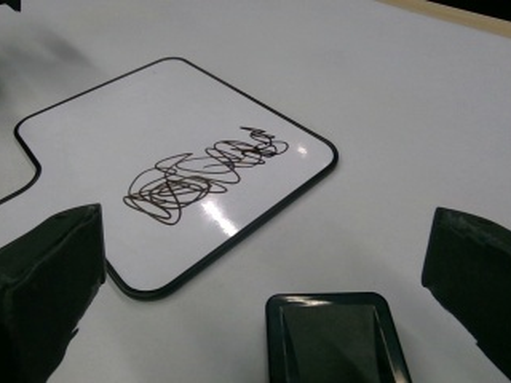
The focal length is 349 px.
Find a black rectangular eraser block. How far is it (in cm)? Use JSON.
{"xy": [337, 339], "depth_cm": 12.9}
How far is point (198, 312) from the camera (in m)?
0.168
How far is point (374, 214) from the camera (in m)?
0.201
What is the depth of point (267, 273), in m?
0.180
